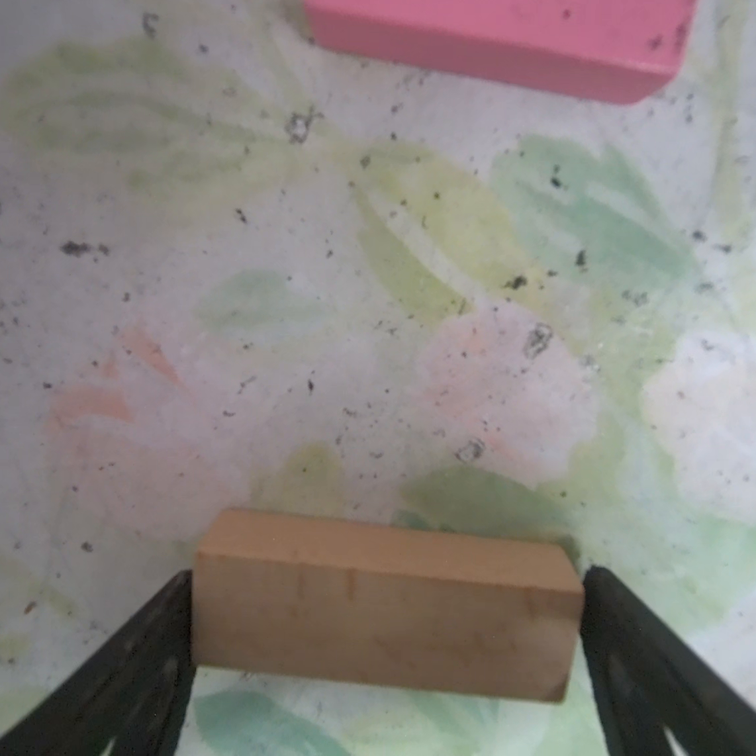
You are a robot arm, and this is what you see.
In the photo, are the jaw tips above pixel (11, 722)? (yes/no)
yes
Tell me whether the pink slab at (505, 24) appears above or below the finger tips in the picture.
above
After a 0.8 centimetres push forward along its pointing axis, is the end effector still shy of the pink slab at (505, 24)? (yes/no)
yes
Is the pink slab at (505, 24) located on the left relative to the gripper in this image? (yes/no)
no
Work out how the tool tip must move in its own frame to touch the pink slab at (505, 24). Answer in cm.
right: 1.8, up: 9.8, forward: 2.0
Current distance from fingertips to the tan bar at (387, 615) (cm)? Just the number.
0.9
